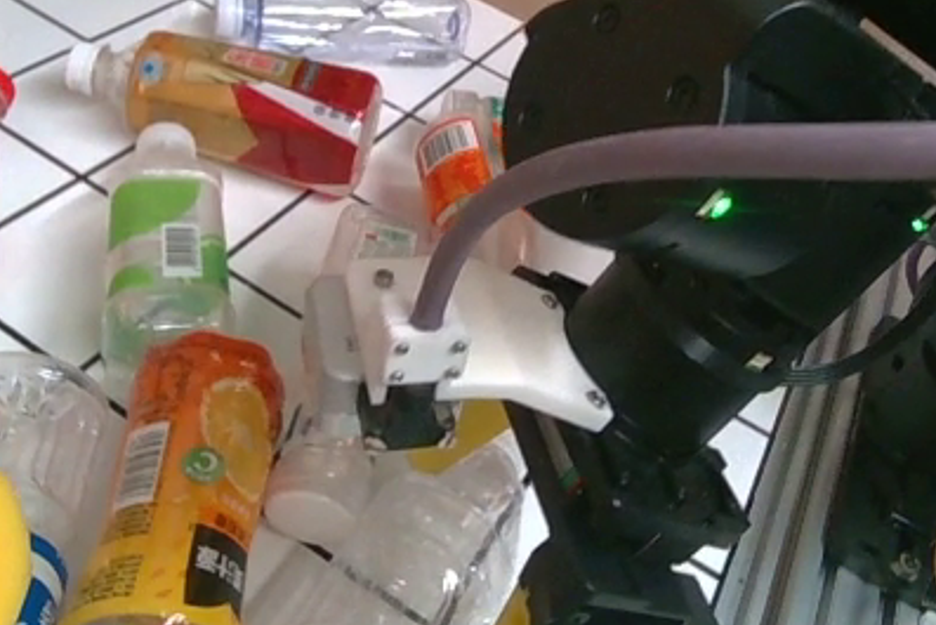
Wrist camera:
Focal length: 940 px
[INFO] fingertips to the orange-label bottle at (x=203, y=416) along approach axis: 21.3 cm
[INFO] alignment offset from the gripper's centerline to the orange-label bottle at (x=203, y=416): left by 10.5 cm, down by 17.0 cm
